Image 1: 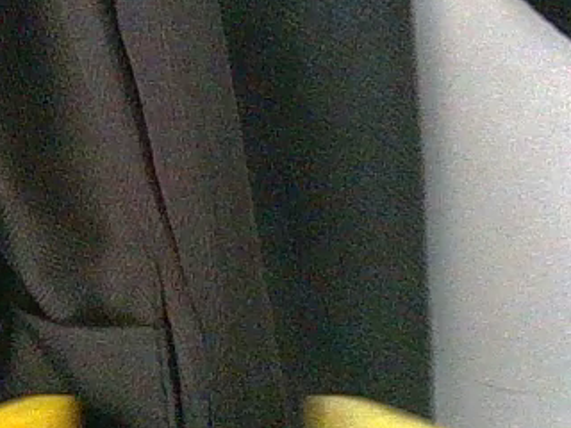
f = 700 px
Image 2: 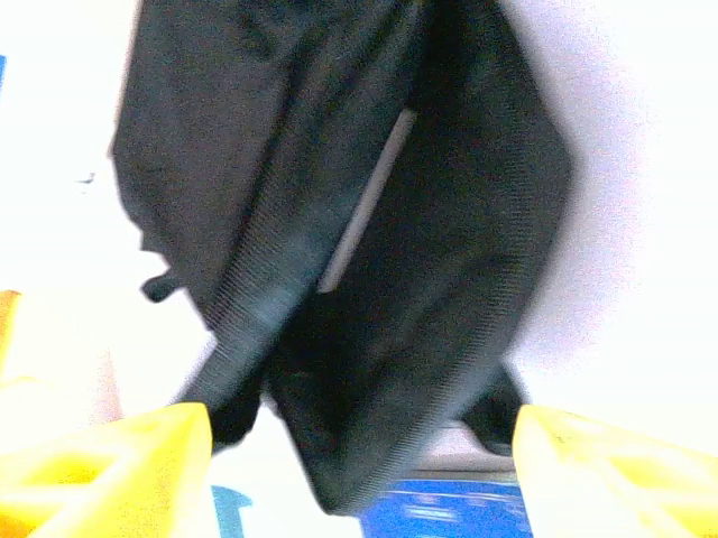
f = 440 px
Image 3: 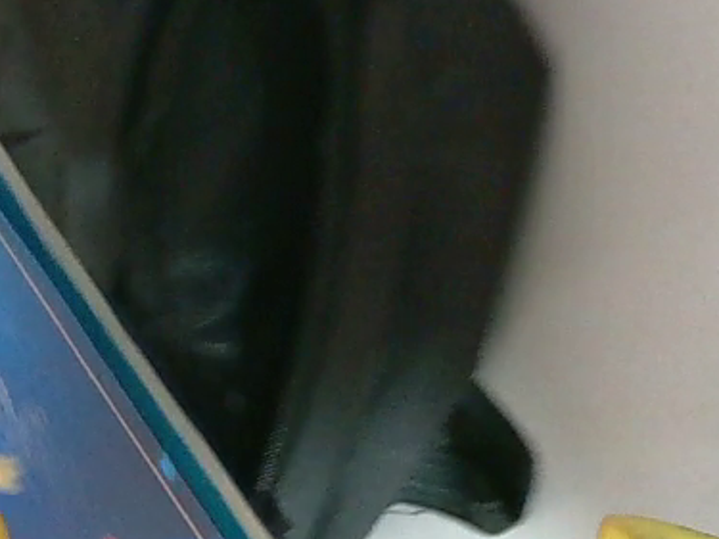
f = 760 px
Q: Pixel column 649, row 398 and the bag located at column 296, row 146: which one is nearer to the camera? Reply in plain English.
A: It looks like pixel column 649, row 398 is nearer.
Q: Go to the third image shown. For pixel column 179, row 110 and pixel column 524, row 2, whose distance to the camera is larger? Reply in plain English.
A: Pixel column 179, row 110 is farther.
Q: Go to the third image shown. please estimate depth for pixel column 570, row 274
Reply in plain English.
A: 21.6 cm from the camera.
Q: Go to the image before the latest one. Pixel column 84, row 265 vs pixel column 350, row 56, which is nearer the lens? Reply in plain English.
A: Pixel column 350, row 56 is closer.
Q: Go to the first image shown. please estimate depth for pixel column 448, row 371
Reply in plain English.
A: It's 15.9 cm away.
